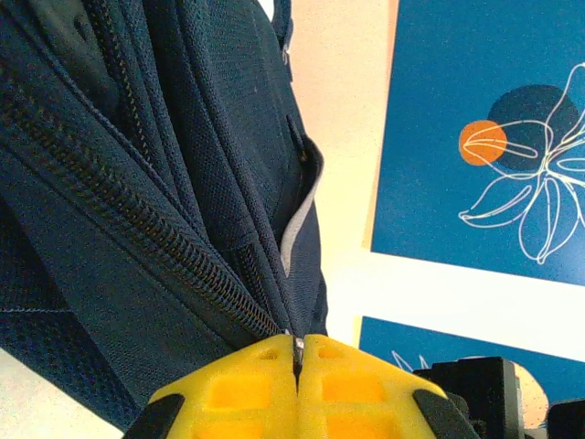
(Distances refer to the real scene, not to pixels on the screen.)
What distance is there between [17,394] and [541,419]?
0.736 meters

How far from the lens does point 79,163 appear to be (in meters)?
0.064

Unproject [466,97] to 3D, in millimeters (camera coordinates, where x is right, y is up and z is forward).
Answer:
(235, 164, 482)

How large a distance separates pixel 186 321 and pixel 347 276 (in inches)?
22.07

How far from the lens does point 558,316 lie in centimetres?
53.5

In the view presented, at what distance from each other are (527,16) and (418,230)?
0.307 meters

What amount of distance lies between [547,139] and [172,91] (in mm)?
529

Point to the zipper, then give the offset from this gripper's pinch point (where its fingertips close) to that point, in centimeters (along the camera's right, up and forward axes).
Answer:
[183,261], offset (-2.6, 2.5, -1.3)

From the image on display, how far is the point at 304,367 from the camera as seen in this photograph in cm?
7.3

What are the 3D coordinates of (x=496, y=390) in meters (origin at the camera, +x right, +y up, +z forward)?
(0.088, -0.074, 0.154)

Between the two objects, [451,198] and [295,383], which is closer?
[295,383]

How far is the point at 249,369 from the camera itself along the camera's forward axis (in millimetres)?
72

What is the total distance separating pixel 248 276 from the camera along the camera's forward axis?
0.337ft

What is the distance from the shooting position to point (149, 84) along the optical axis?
0.080 metres

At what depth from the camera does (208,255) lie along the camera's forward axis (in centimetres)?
8.4

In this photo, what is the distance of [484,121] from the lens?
484mm

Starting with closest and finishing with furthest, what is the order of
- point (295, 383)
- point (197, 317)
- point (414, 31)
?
point (295, 383)
point (197, 317)
point (414, 31)

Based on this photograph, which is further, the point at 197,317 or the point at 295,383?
the point at 197,317
